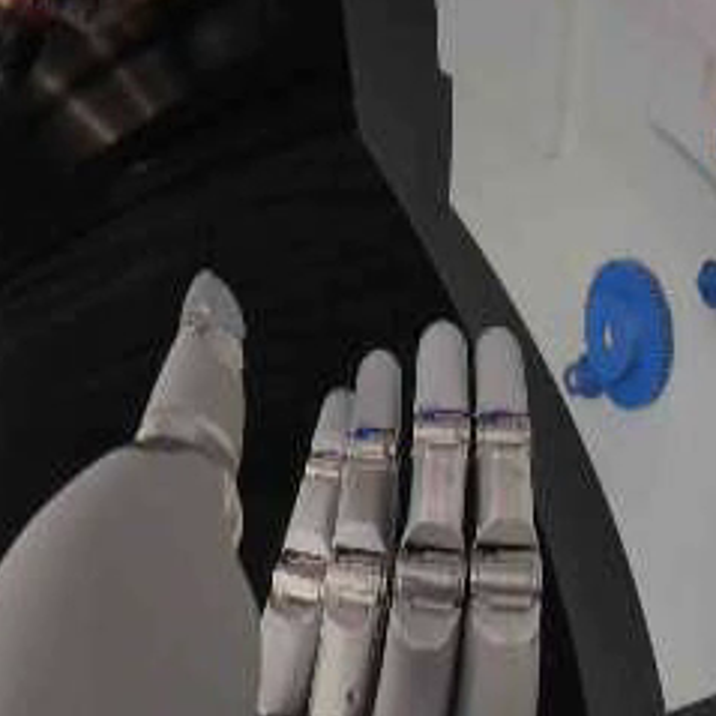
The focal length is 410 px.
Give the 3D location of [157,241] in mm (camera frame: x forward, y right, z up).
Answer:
(1114, -568, 303)

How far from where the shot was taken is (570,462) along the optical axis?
0.982 feet

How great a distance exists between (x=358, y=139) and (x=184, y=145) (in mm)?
523

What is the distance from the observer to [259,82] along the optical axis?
1113 mm

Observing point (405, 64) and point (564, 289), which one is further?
point (405, 64)

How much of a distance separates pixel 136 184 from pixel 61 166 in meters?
0.261

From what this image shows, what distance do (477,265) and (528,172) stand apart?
4.95 inches

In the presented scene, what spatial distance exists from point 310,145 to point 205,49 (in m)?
0.384

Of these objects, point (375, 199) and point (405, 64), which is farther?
point (375, 199)

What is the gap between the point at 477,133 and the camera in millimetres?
335

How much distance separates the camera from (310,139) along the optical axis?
4.075 ft

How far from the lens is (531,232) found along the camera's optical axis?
11.61 inches

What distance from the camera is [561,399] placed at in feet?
0.979

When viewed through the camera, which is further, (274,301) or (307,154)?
(307,154)

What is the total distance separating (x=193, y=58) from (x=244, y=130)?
0.230 metres

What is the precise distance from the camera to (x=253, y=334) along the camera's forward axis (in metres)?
0.887

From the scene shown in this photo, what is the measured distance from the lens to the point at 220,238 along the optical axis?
3.523 feet

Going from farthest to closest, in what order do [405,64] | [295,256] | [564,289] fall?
[295,256], [405,64], [564,289]

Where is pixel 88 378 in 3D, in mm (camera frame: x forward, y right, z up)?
(882, -670, -14)

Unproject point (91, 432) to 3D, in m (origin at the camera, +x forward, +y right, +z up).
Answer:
(0.796, -0.608, -0.116)

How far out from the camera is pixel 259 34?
40.23 inches

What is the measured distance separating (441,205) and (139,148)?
1.085 metres

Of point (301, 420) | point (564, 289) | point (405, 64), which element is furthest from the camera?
point (301, 420)
